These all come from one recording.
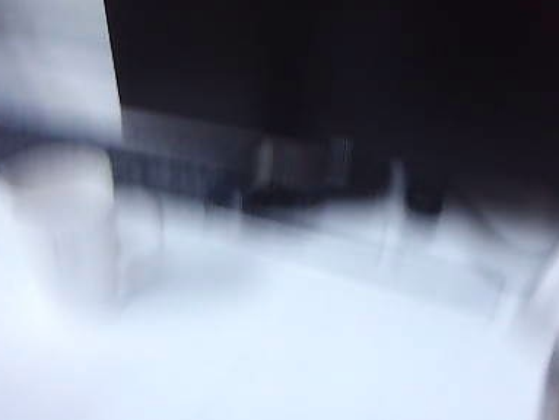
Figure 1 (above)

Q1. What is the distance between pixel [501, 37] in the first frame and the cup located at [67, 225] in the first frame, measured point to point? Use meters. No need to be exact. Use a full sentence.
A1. The real-world distance between pixel [501, 37] in the first frame and the cup located at [67, 225] in the first frame is approximately 0.37 m.

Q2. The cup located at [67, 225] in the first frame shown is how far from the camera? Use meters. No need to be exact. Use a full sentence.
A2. The distance between the lens and the cup located at [67, 225] in the first frame shown is 0.52 m.

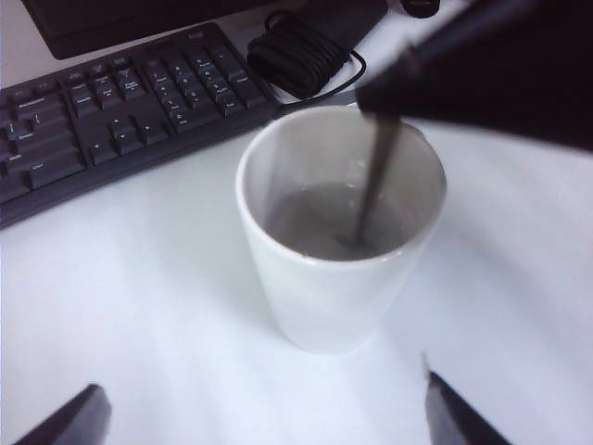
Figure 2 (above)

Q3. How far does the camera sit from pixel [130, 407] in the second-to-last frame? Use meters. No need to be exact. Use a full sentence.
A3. The distance from the camera to pixel [130, 407] in the second-to-last frame comes out to 0.50 m.

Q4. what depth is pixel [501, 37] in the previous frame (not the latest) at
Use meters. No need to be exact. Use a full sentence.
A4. Looking through the camera, pixel [501, 37] in the previous frame (not the latest) is about 0.52 m away.

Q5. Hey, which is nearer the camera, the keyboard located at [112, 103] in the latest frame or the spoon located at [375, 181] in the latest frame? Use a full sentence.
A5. Of the keyboard located at [112, 103] in the latest frame and the spoon located at [375, 181] in the latest frame, the shallower in depth is the spoon.

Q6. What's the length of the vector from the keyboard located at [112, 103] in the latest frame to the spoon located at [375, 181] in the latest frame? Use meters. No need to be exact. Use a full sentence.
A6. The 3D distance between the keyboard located at [112, 103] in the latest frame and the spoon located at [375, 181] in the latest frame comes to 0.24 m.

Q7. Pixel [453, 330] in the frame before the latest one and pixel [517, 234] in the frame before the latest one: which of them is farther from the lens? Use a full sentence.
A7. Measured from the camera, the farther of pixel [453, 330] in the frame before the latest one and pixel [517, 234] in the frame before the latest one is pixel [517, 234] in the frame before the latest one.

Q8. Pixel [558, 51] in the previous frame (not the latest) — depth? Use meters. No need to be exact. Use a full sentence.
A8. In camera coordinates, pixel [558, 51] in the previous frame (not the latest) has a depth of 0.51 m.

